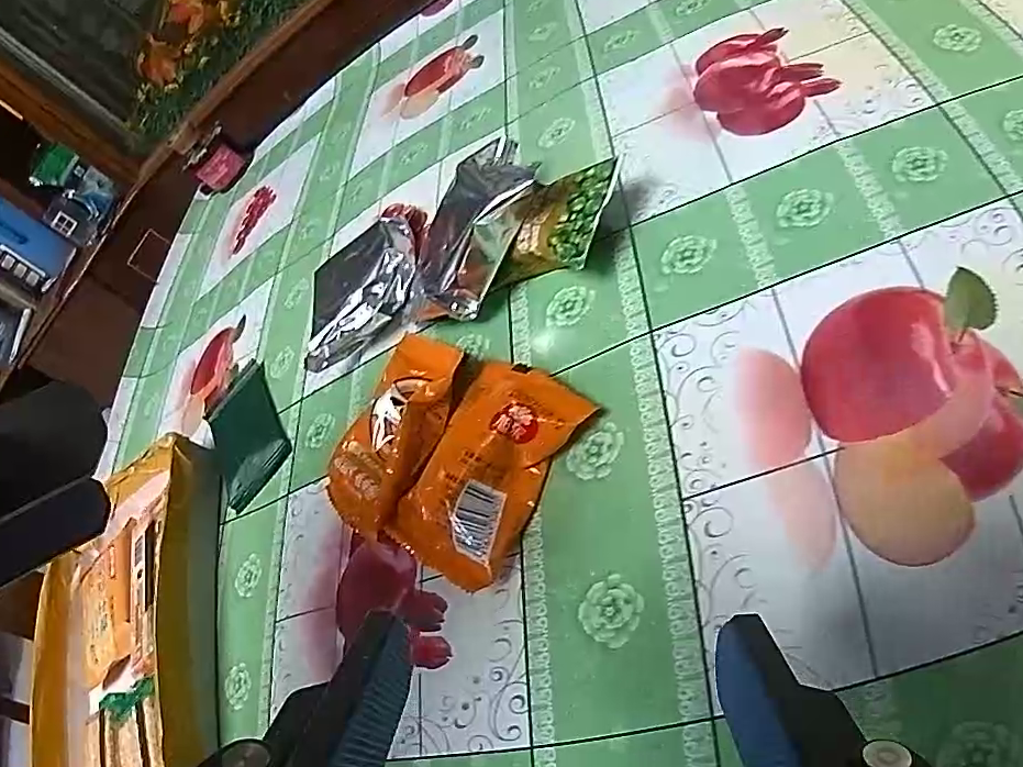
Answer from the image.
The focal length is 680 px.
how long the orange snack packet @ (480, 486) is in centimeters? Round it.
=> 8 cm
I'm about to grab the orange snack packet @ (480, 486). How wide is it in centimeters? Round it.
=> 4 cm
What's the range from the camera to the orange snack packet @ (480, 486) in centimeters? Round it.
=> 23 cm
